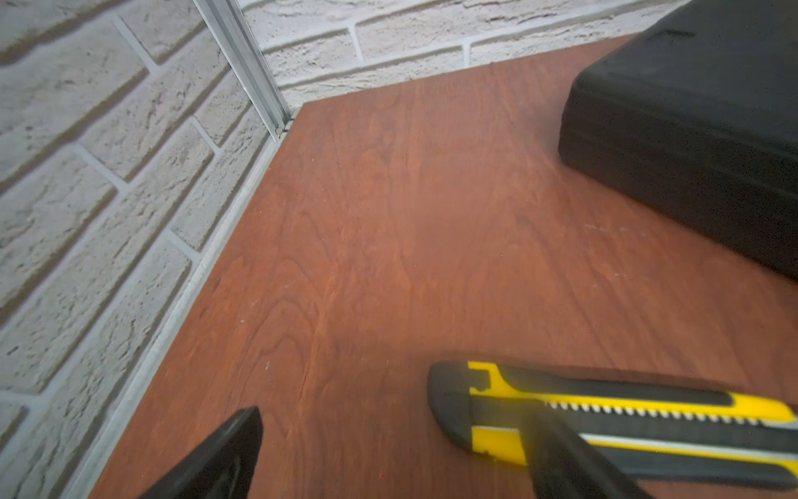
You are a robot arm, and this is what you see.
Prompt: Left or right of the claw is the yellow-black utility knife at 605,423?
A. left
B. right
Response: B

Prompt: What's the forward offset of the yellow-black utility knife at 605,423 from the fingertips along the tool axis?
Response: 1.4 centimetres

